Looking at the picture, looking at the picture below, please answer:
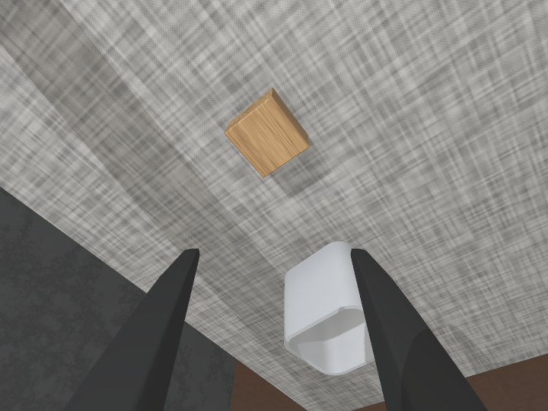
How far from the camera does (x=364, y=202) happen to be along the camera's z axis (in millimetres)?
320

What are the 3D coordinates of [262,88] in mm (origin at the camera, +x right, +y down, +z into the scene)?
(-9, -97, 262)

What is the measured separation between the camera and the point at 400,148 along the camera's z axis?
0.941ft

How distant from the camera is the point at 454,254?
0.354 meters

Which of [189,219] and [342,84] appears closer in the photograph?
[342,84]

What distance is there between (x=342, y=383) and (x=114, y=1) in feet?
1.855

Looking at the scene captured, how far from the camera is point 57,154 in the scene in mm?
302

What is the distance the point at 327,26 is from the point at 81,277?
619 mm

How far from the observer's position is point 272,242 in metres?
0.353

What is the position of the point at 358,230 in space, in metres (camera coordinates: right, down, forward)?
(0.091, 0.027, 0.340)

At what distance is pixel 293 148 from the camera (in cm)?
26.0

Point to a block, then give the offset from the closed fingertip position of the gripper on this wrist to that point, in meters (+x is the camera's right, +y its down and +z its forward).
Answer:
[267,134], offset (-0.006, -0.076, 0.121)

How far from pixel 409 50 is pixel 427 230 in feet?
0.603

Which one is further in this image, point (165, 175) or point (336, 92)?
point (165, 175)

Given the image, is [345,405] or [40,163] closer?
[40,163]

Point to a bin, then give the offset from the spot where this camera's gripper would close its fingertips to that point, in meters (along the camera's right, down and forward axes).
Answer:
(320, 300), offset (0.044, 0.072, 0.171)

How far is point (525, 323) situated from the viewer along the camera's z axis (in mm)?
413

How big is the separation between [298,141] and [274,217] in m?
0.103

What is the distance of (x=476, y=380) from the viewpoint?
2078 mm
